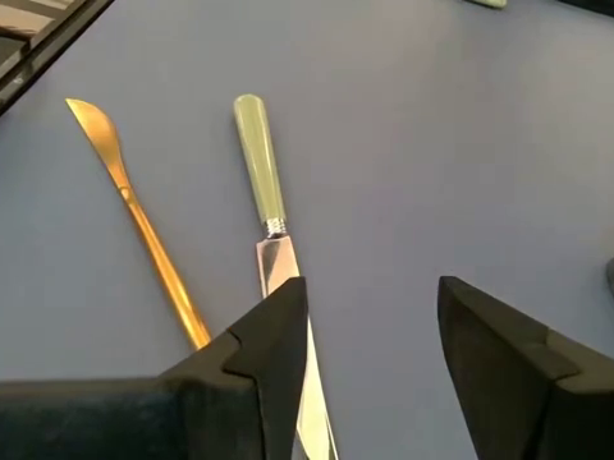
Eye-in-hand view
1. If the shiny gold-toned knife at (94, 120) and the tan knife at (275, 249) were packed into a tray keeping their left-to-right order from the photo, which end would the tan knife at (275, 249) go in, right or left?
Right.
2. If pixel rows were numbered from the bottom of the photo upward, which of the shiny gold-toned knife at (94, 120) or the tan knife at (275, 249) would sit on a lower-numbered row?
The tan knife.
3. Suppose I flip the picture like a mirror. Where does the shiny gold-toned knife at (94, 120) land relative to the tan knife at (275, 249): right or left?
Right.
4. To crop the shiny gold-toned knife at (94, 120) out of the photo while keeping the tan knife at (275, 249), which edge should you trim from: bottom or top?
Top.
